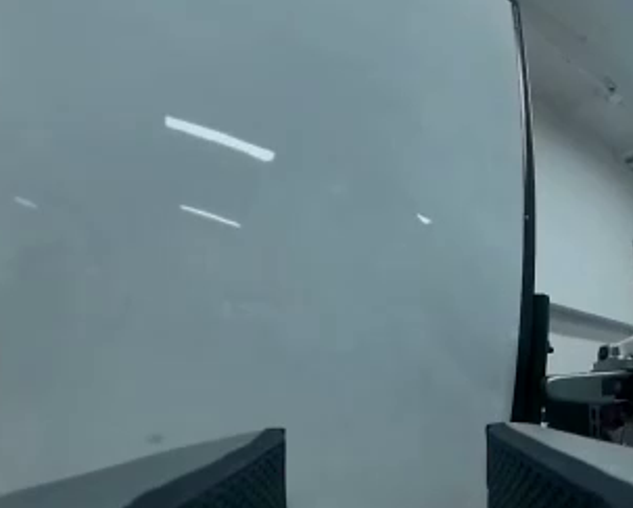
[request] Does point (287, 80) sit beyond the 50 centimetres mark from the camera? Answer yes or no.
[reply] no
[request] Estimate depth: point (318, 410). [cm]
[reply] 21.6
[request] Kindly provide the distance between point (318, 410) and point (220, 431). [cm]
[reply] 7.0
[request] Give the depth of point (270, 287) relative to the camera. [cm]
[reply] 22.9
[request] Depth estimate for point (220, 431), please. [cm]
[reply] 19.7
[request] Need depth of point (222, 34) from the camera. [cm]
[reply] 26.5
